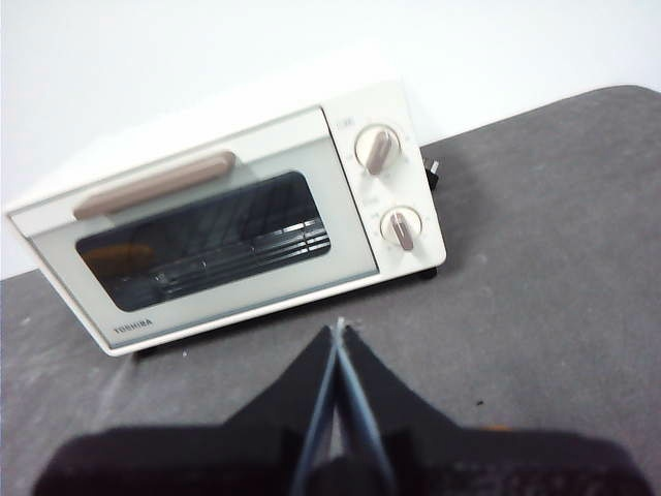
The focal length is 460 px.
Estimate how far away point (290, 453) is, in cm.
6.5
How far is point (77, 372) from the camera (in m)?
0.523
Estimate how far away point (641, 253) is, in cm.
39.5
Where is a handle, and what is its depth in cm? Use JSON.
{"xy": [114, 200], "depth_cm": 36.5}
